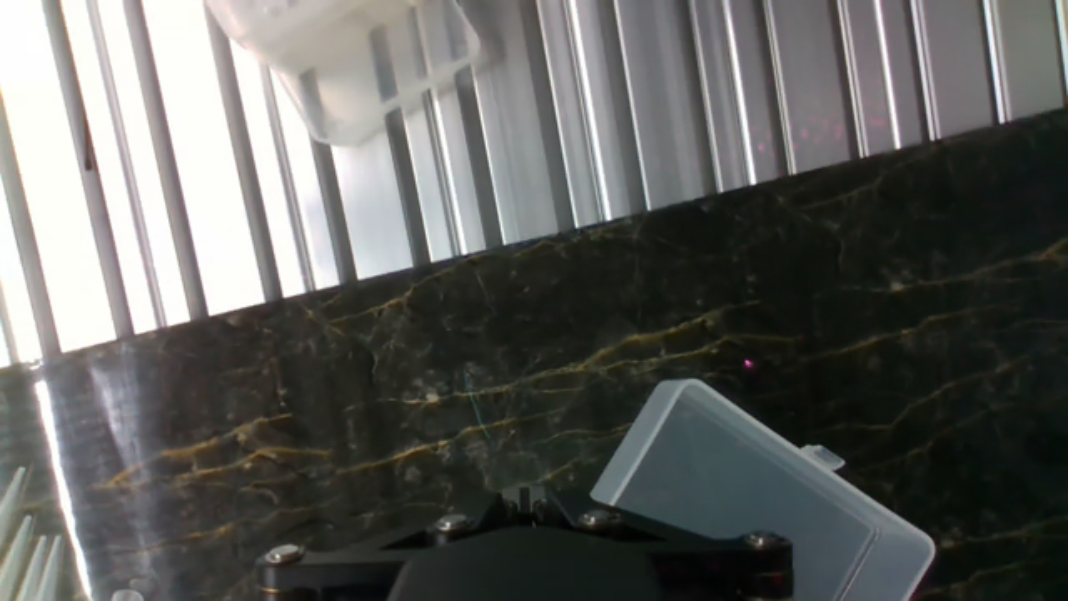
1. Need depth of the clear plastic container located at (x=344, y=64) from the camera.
39.1 cm
